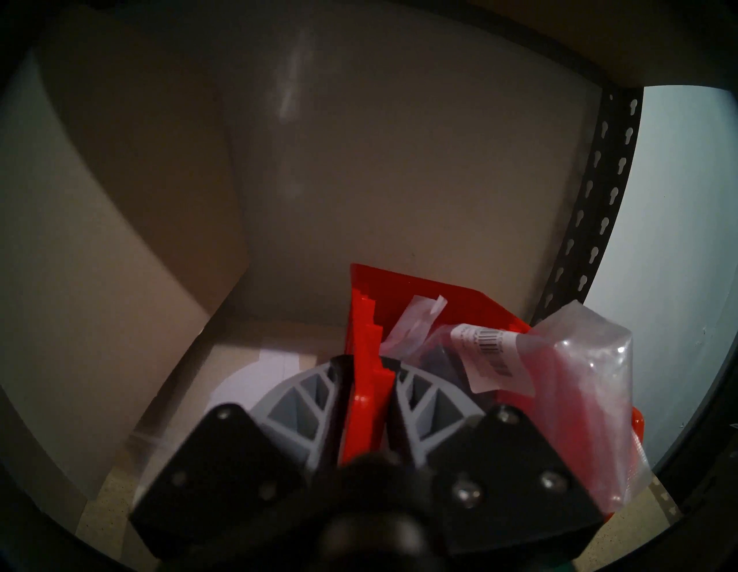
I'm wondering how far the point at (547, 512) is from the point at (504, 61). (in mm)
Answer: about 365mm
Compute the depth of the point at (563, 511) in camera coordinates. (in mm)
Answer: about 44mm
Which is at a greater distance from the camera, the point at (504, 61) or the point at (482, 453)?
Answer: the point at (504, 61)
